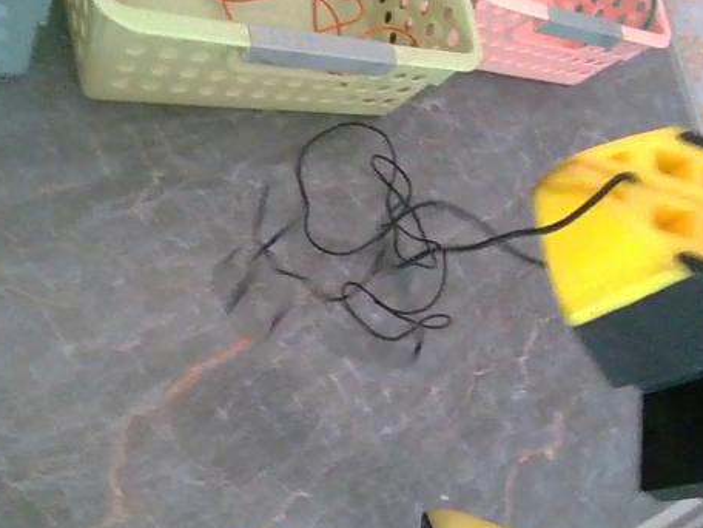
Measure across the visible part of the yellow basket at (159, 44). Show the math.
True size ≈ 21.0 cm
Opposite edges: (71, 30), (477, 30)
Size in pixels = 477 - 71 = 406 px
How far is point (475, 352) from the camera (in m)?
0.399
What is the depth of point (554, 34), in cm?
39.4
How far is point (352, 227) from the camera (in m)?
0.369
